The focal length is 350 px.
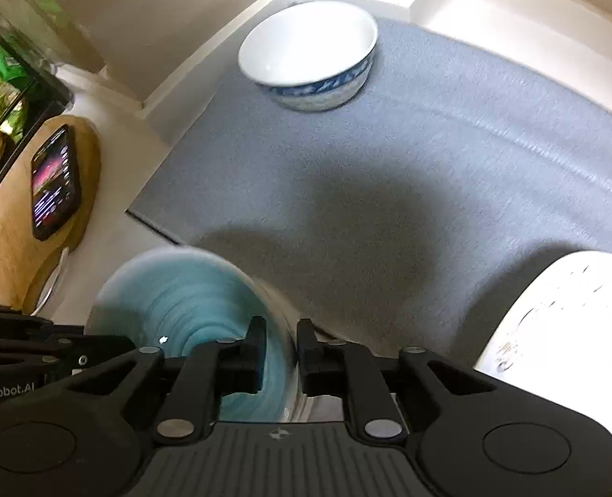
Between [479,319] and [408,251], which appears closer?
[479,319]

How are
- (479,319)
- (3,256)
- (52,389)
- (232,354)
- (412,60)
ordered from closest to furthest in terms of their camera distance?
1. (52,389)
2. (232,354)
3. (479,319)
4. (412,60)
5. (3,256)

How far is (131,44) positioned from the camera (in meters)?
0.238

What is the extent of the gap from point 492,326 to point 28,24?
63.4 centimetres

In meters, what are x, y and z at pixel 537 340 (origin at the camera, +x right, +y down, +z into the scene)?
(0.132, 0.052, 0.163)

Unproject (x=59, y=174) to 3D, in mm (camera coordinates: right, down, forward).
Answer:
(-282, -86, 327)

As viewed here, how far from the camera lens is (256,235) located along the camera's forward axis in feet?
0.872

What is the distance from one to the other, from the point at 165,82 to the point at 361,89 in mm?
182

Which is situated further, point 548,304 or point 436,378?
point 548,304

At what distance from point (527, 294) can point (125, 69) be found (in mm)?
339

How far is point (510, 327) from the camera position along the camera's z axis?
16.2 cm

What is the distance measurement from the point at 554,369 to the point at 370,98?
254mm

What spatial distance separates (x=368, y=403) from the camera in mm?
67

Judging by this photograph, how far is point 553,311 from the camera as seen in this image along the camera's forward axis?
0.162 metres

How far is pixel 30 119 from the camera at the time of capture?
40.9 centimetres

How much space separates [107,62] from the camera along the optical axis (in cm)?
23.1

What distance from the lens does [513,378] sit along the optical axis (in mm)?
163

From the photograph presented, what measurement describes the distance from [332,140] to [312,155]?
2.1cm

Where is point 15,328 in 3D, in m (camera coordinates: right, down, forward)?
(-0.168, 0.048, 0.149)

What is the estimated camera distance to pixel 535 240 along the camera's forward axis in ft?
0.696

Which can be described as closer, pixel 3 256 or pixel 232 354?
pixel 232 354

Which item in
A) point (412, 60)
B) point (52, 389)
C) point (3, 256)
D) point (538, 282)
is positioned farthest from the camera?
point (3, 256)

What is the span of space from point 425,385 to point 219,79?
1.117 ft
